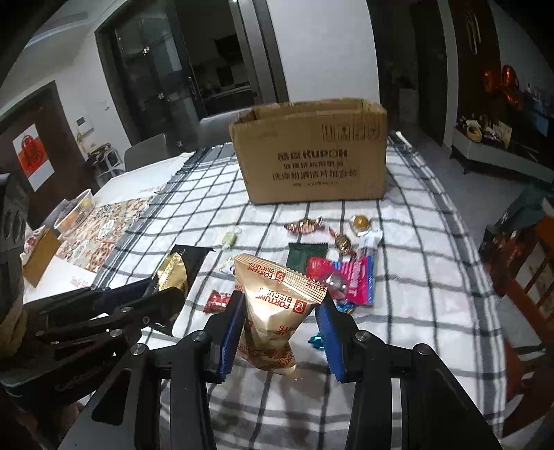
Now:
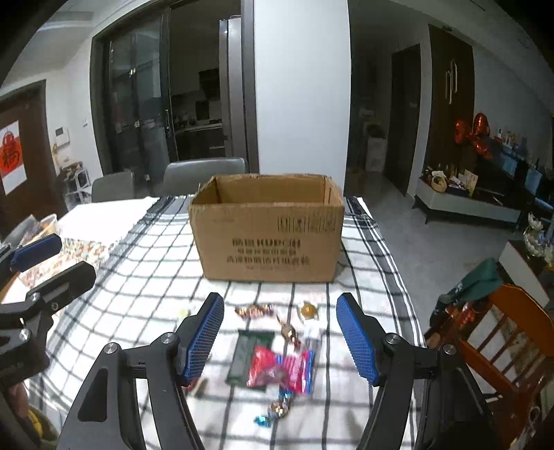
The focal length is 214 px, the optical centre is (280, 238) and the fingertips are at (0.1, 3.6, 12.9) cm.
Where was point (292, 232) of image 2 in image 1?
[337, 141]
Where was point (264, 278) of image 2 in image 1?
[312, 197]
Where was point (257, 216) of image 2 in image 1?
[301, 126]
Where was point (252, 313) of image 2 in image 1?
[302, 228]
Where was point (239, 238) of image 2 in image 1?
[284, 152]
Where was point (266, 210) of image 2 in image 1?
[310, 119]
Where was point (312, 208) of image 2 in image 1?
[356, 115]
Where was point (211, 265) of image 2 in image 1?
[257, 187]
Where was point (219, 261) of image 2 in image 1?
[265, 181]
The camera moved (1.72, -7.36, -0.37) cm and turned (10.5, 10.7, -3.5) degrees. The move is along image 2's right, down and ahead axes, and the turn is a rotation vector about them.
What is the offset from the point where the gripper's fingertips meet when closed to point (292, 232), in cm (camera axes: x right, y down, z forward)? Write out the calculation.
Match in image 1: (337, 141)
Lens distortion: too large to triangulate
Depth: about 31.2 cm
Right of the camera = (x - centre x) * depth / focal length = (292 - 280) * 31.2 / 214 = 1.7 cm
Down from the camera = (y - centre y) * depth / focal length = (232 - 238) * 31.2 / 214 = -0.9 cm
Offset = (right, down, depth) - fingertips = (1.7, -0.9, 31.2) - (0.1, 3.6, 12.9) = (1.6, -4.5, 18.3) cm
Between the fingers? no
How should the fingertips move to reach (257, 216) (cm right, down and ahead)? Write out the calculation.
Match in image 1: (301, 126)
Lens distortion: too large to triangulate
Depth: about 29.9 cm
Right of the camera = (x - centre x) * depth / focal length = (257 - 280) * 29.9 / 214 = -3.2 cm
Down from the camera = (y - centre y) * depth / focal length = (216 - 238) * 29.9 / 214 = -3.1 cm
Offset = (right, down, depth) - fingertips = (-3.2, -3.1, 29.9) - (0.1, 3.6, 12.9) = (-3.3, -6.7, 17.0) cm
Between the fingers? no
